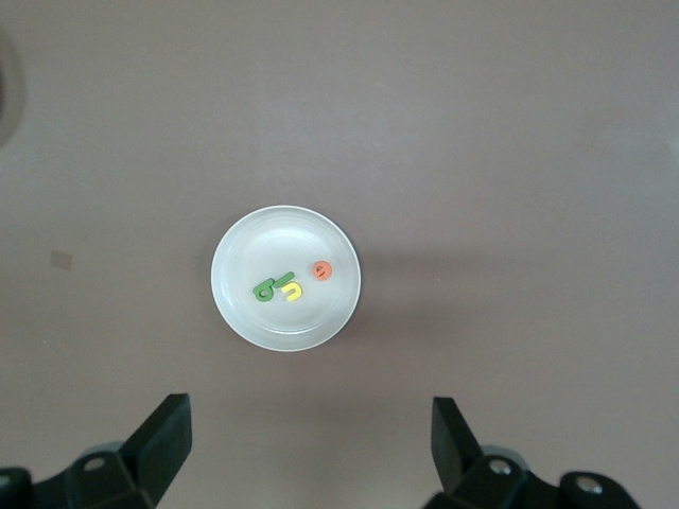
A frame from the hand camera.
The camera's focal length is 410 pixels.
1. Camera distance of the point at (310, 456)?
0.610 meters.
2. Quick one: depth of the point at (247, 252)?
0.559 meters.
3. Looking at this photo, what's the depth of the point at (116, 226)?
0.561 meters.
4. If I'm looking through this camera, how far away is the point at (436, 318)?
0.575 meters.
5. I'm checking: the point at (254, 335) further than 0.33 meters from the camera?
Yes.
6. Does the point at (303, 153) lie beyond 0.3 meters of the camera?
Yes.
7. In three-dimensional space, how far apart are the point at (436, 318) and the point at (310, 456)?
0.280 meters.
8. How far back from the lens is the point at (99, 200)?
0.556 meters.
